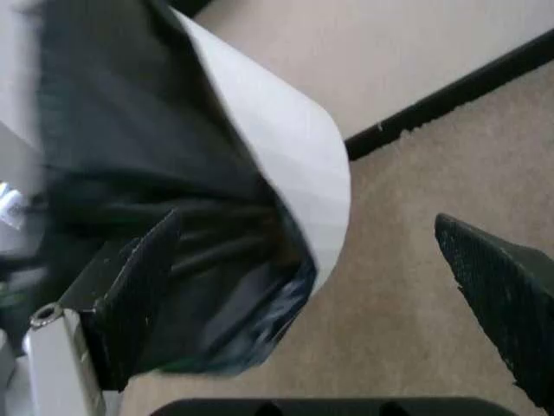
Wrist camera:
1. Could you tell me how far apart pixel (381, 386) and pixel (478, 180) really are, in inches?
13 in.
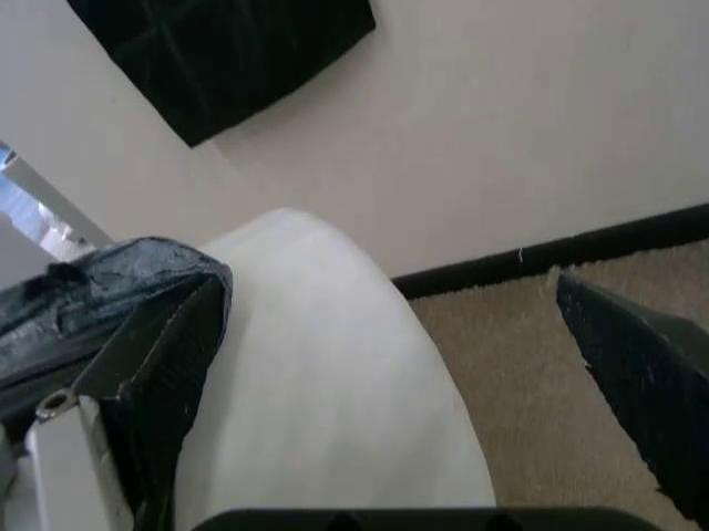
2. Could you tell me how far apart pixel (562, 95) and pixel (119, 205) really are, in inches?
29 in.
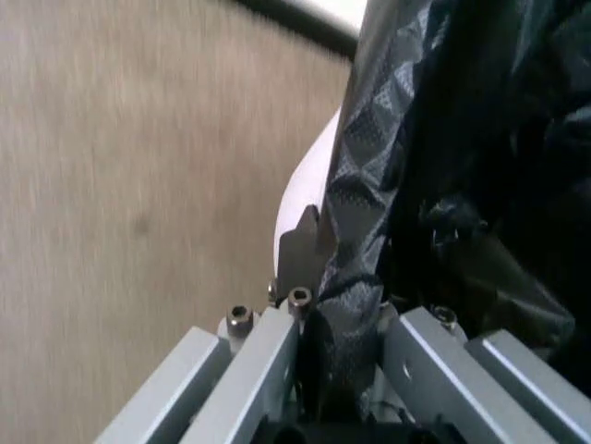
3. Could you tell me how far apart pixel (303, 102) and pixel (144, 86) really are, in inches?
10 in.
